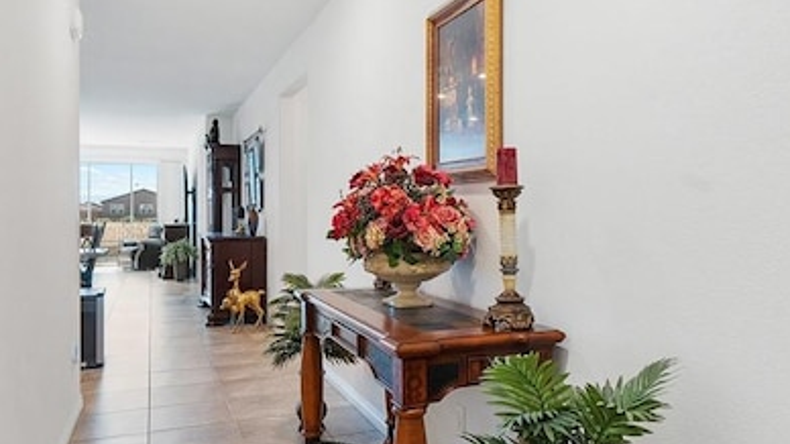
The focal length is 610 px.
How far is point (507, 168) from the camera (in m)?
1.72
